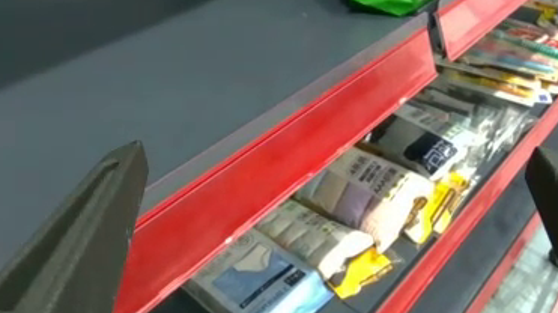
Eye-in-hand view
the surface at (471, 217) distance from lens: 80 cm
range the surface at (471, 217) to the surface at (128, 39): 64 cm
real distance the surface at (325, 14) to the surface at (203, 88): 13 cm
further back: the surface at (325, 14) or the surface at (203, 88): the surface at (325, 14)
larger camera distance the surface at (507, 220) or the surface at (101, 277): the surface at (507, 220)
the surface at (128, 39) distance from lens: 37 cm
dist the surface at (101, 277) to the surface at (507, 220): 133 cm
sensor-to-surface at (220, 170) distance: 26 cm
